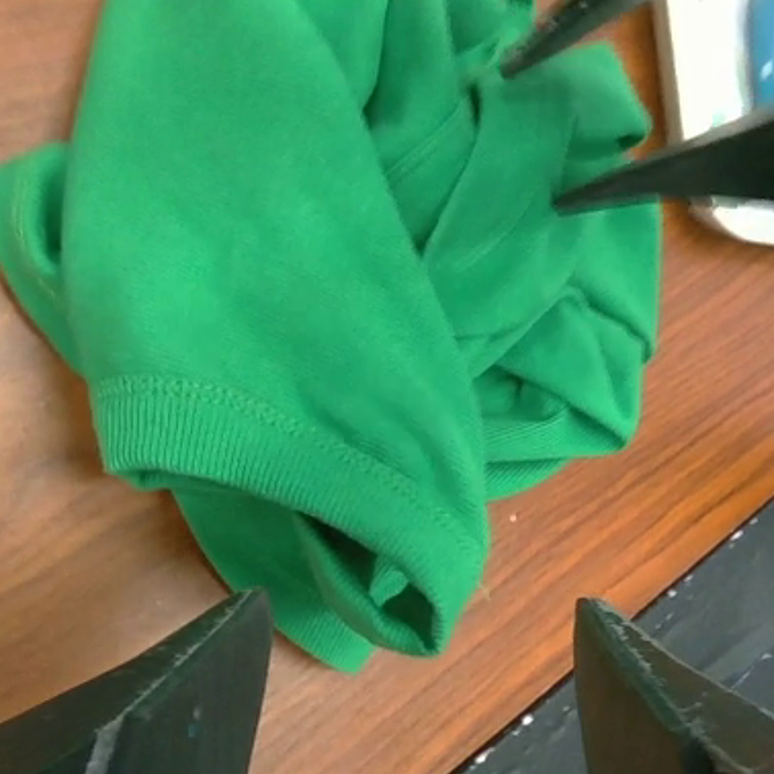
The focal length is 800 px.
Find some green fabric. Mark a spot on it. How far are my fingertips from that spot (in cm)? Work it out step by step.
Where the fingertips would meet: at (419, 613), depth ~ 14.8 cm
Green fabric: at (297, 259), depth ~ 20.6 cm
Forward = object depth - fingertip depth = 20.6 - 14.8 = 5.8 cm
Right of the fingertips ~ -3.5 cm
Down from the fingertips ~ -8.2 cm
Total distance = sqrt(forward**2 + right**2 + down**2) = sqrt(5.8**2 + (-3.5)**2 + (-8.2)**2) = 10.6 cm
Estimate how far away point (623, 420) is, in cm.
29.1
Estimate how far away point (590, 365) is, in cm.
28.4
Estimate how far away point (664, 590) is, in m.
0.37
